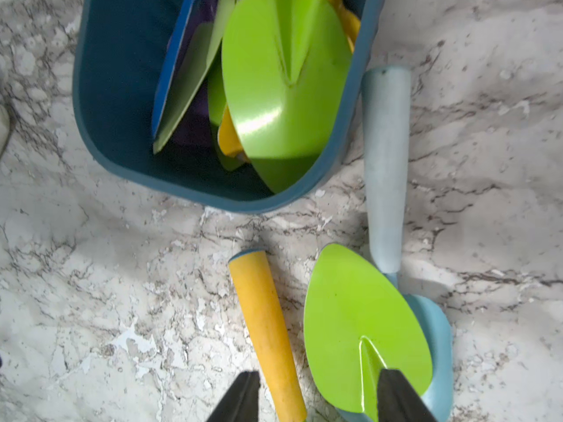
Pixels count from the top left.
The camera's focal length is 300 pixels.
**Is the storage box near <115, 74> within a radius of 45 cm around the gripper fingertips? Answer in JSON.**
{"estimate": true}

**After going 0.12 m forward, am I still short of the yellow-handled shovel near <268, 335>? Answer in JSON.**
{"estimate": false}

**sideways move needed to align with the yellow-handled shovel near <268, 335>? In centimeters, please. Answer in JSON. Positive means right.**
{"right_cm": -2.7}

